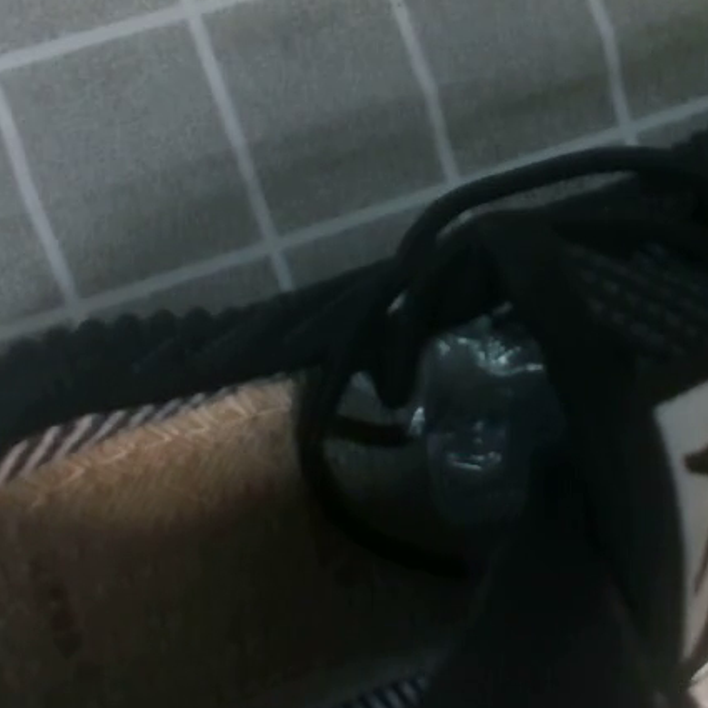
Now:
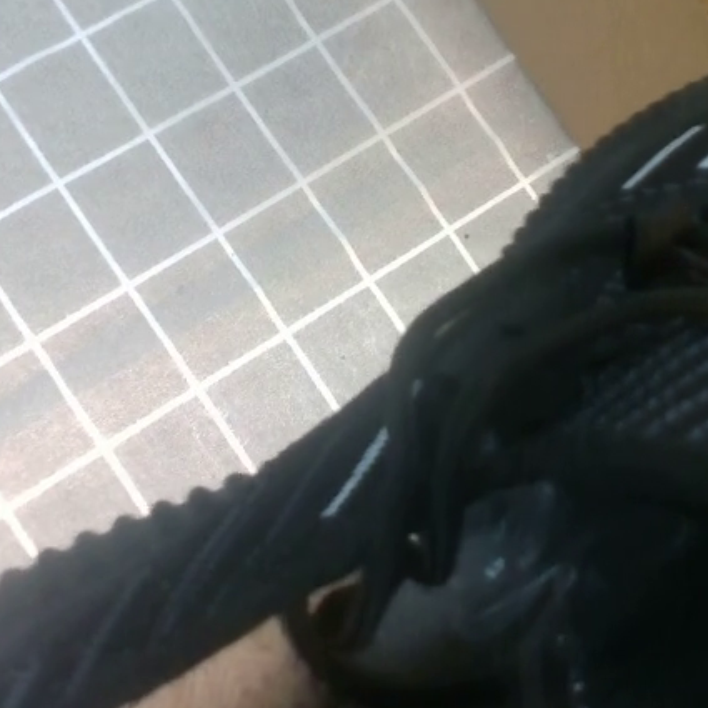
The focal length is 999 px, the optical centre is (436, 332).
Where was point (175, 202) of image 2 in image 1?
out of view
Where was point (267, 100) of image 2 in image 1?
out of view
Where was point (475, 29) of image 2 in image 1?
out of view
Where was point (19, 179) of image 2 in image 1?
out of view
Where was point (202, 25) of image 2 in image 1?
out of view
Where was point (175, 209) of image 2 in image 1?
out of view
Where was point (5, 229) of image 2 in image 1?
out of view
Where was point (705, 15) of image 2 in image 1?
out of view
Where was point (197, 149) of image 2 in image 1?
out of view
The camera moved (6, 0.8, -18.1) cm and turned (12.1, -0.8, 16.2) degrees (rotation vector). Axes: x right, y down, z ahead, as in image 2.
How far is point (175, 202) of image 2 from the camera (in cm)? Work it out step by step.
In image 1: out of view, so can't triangulate
Depth by eye ≈ 39.3 cm
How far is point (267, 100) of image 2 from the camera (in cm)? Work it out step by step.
In image 1: out of view, so can't triangulate
Depth by eye ≈ 40.7 cm
